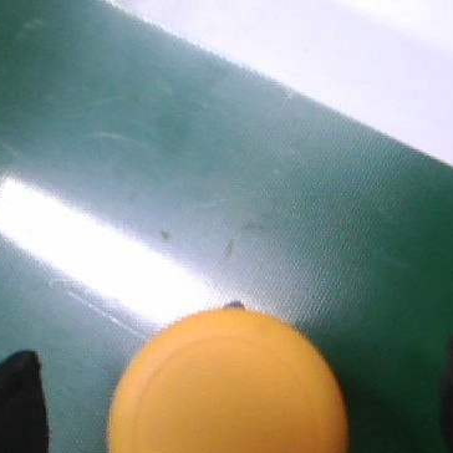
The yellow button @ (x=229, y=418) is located 2.1 cm from the end effector's fingertips.
